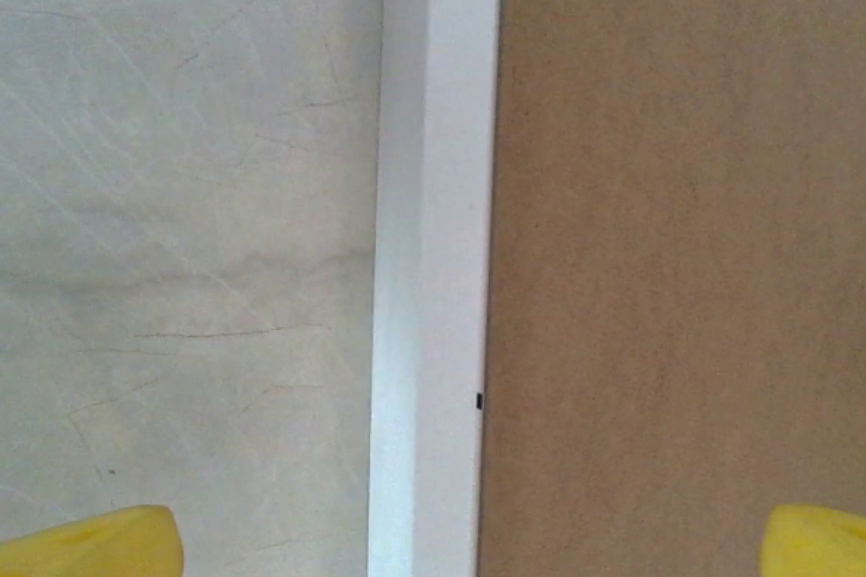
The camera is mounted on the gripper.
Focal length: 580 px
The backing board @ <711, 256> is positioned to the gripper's right.
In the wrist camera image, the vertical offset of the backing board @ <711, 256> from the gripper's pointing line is 3 mm up.
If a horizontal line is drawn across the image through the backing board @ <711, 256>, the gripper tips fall below it.
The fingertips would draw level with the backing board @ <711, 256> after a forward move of 121 mm.
